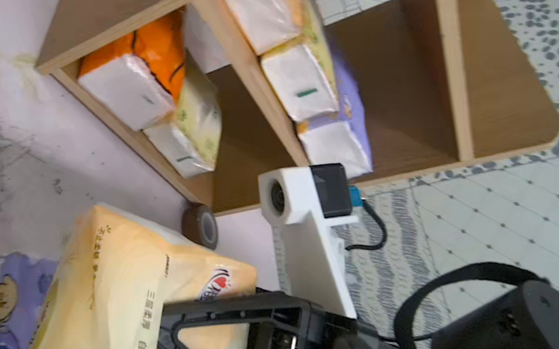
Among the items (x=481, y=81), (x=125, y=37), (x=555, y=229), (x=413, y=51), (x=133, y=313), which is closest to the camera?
(x=133, y=313)

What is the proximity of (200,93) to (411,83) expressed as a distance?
25.8cm

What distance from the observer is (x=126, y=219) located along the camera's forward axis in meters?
0.192

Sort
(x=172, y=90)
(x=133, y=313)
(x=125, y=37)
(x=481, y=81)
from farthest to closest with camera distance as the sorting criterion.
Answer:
(x=481, y=81)
(x=172, y=90)
(x=125, y=37)
(x=133, y=313)

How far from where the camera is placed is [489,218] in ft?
2.737

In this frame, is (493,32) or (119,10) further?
(493,32)

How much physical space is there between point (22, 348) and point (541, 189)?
2.710ft

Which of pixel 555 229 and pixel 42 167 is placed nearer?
pixel 42 167

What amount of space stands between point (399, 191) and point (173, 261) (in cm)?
74.5

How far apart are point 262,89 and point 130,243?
0.228 metres

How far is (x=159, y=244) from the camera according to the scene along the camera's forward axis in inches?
7.72

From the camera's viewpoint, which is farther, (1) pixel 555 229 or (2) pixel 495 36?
(1) pixel 555 229

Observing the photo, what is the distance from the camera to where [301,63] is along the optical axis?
0.385 m

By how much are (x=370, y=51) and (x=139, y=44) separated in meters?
0.352

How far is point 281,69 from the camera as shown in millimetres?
389

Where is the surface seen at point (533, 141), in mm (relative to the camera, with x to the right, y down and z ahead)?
(236, -34, 482)

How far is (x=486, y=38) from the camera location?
0.550m

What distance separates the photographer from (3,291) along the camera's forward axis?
22.9cm

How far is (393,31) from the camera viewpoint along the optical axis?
23.60 inches

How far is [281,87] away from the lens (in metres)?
0.407

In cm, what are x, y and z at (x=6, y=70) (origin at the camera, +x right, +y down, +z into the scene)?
(-22.9, -8.2, 29.2)

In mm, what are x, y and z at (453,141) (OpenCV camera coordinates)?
(173, -36, 498)

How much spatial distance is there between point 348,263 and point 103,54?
668 millimetres
